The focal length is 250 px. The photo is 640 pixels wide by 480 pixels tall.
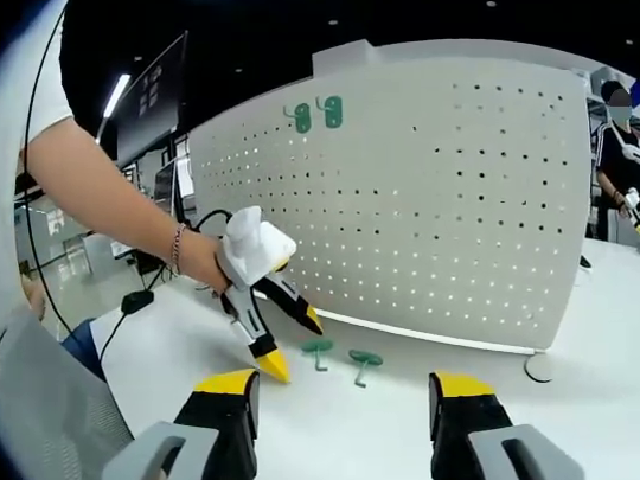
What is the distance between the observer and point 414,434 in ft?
0.582

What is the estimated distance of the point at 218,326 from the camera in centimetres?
40.1

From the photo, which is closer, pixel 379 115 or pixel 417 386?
pixel 417 386

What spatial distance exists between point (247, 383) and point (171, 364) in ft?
1.048

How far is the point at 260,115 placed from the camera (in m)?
0.372

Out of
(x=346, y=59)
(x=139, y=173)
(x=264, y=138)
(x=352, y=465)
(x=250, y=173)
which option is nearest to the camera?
(x=352, y=465)

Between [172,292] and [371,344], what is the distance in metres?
0.506

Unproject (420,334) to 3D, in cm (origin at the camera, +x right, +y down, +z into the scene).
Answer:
(14.3, 13.6, 32.3)

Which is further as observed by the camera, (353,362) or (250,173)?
(250,173)

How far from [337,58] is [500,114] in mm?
3064

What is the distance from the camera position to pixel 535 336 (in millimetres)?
224

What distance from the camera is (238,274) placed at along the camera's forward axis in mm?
260

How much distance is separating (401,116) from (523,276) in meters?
0.241

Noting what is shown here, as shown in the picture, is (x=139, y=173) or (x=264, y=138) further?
(x=139, y=173)

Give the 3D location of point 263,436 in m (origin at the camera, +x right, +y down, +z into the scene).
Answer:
(-0.063, 0.199, 0.194)

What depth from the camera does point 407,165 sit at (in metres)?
0.274

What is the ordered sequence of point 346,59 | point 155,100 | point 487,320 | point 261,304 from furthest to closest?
point 346,59 > point 155,100 > point 261,304 > point 487,320

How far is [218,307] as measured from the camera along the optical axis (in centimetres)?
46.8

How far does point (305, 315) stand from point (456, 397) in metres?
0.291

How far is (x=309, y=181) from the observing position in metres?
0.356

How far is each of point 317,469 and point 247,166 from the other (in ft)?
1.462

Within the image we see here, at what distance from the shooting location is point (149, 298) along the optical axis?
503mm

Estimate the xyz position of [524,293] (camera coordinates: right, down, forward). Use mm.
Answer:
(248, 61, 226)
